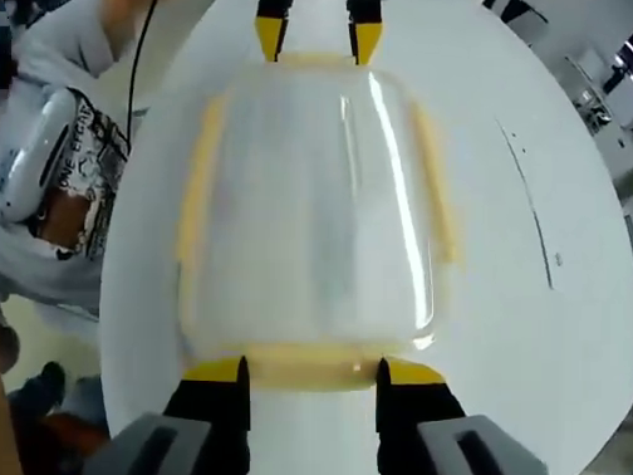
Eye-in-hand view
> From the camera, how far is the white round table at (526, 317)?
24.7 cm
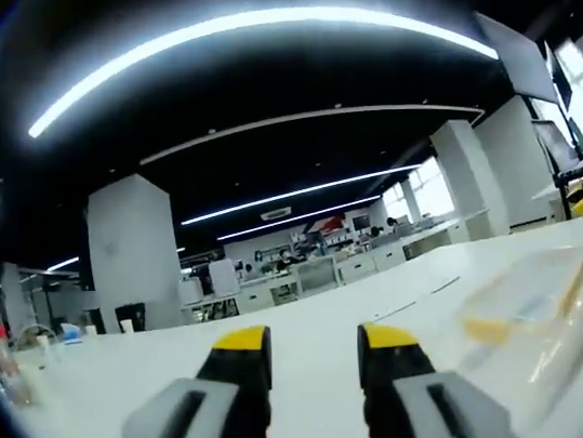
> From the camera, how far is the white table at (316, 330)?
52.4 cm
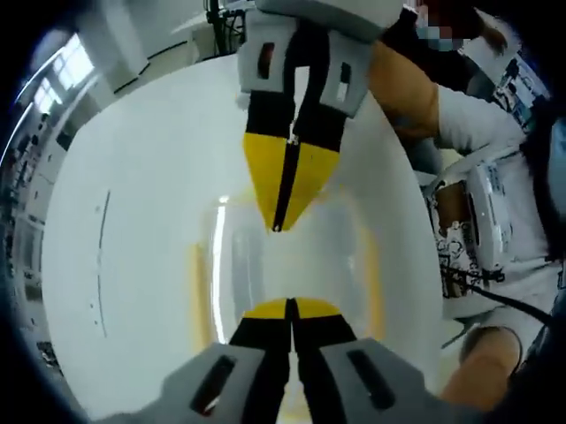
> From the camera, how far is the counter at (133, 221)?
22.2 cm
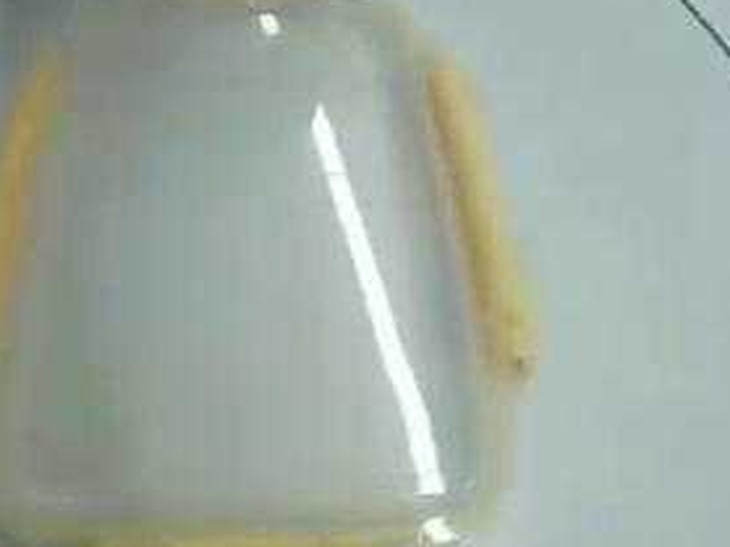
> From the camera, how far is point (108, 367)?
13.0 cm
